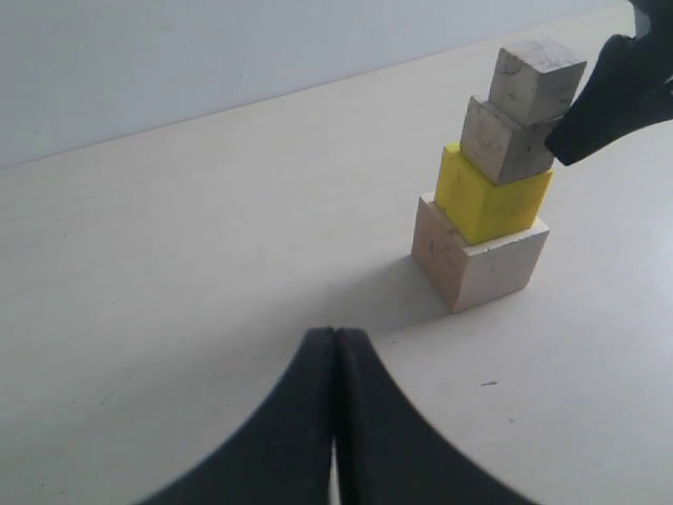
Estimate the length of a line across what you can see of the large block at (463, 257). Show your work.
Physical span ≈ 10.9 cm
Edges: (413, 245), (532, 274)
Span in pixels = sqrt((532 - 413)^2 + (274 - 245)^2) = 122 px
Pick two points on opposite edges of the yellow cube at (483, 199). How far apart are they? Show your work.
Physical span ≈ 8.3 cm
Edges: (436, 185), (536, 215)
Span in pixels = sqrt((536 - 436)^2 + (215 - 185)^2) = 104 px
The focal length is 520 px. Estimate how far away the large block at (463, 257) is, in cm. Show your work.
Depth = focal length * physical span / span in pixels = 520 * 10.9 / 122 = 46.5 cm
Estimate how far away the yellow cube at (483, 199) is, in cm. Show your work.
Depth = focal length * physical span / span in pixels = 520 * 8.3 / 104 = 41.5 cm
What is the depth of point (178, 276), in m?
0.50
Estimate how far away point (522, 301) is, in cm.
47.9
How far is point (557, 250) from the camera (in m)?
0.52
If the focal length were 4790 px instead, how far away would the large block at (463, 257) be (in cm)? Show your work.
Depth = focal length * physical span / span in pixels = 4790 * 10.9 / 122 = 428.0 cm
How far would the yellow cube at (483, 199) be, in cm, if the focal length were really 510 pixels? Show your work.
Depth = focal length * physical span / span in pixels = 510 * 8.3 / 104 = 40.7 cm
